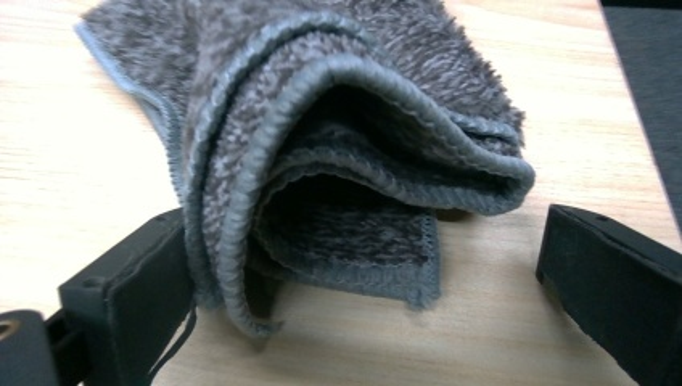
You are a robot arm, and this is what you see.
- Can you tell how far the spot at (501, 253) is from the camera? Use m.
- 0.101 metres.
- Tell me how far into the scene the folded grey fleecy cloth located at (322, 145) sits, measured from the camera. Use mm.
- 62 millimetres.
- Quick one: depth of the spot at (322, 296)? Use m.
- 0.095 metres.
